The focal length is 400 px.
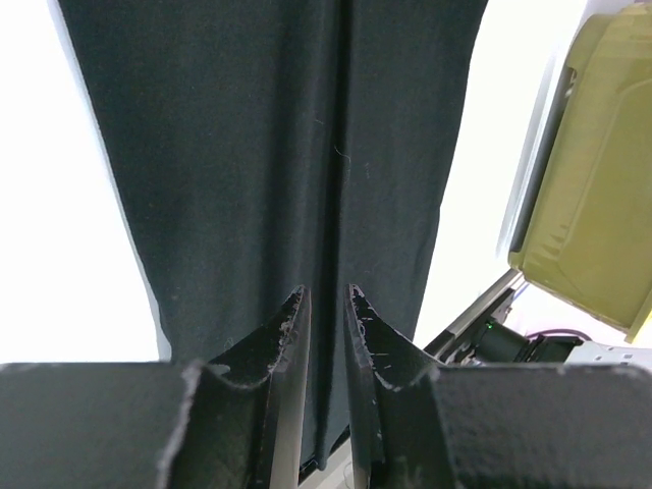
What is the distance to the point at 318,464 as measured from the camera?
0.367m

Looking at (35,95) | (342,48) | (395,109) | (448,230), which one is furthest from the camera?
(448,230)

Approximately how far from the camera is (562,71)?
1.419 ft

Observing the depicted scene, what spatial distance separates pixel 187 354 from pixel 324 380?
0.139m

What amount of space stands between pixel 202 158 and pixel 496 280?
0.501 meters

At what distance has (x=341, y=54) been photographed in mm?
201

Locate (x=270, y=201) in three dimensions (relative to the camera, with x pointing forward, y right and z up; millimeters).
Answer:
(203, -29, 21)

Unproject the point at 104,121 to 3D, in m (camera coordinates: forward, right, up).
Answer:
(0.138, -0.078, 0.042)

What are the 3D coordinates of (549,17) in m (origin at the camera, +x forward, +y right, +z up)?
(0.363, 0.204, 0.206)

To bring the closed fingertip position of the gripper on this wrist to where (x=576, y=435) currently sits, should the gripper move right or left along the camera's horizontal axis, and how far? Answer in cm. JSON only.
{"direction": "right", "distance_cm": 2.1}

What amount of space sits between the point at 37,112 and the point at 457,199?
0.325 metres

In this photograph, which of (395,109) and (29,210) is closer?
(29,210)

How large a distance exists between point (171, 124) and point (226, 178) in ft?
0.113

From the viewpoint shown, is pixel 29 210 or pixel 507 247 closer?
pixel 29 210

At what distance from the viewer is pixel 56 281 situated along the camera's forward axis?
0.149 meters

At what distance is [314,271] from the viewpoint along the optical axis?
0.253 meters

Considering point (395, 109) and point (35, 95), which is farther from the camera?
point (395, 109)

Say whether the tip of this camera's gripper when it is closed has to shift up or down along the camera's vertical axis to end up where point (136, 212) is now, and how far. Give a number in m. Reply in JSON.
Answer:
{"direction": "up", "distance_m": 0.030}

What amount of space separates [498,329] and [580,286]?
119 mm

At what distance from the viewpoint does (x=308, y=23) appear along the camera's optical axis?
0.176 metres

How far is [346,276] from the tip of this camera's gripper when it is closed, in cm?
12.8

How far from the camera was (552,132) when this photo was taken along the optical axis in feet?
1.548

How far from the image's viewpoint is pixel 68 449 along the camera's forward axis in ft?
0.099

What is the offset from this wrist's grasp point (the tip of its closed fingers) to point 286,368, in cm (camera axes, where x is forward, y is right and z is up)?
(-7.3, -0.6, -0.6)

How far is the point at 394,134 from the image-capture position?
0.256m

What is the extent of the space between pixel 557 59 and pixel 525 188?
0.147 m

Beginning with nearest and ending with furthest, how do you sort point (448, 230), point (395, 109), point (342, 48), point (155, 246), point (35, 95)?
point (35, 95) < point (155, 246) < point (342, 48) < point (395, 109) < point (448, 230)
